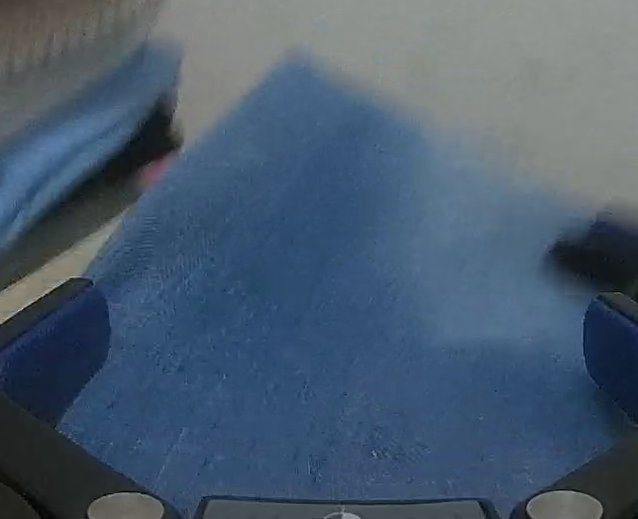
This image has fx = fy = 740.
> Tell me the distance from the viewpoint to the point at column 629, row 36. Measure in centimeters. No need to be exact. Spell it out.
ninety-nine centimetres
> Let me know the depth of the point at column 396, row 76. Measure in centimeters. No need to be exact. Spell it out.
one hundred thirteen centimetres
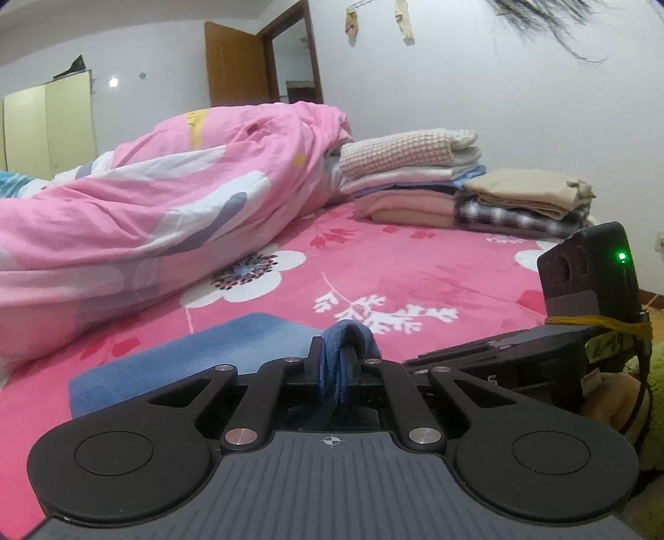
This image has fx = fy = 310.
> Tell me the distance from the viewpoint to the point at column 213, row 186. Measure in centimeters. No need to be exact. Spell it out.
fifty-seven centimetres
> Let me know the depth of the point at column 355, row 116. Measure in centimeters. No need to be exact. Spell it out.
one hundred ninety-seven centimetres
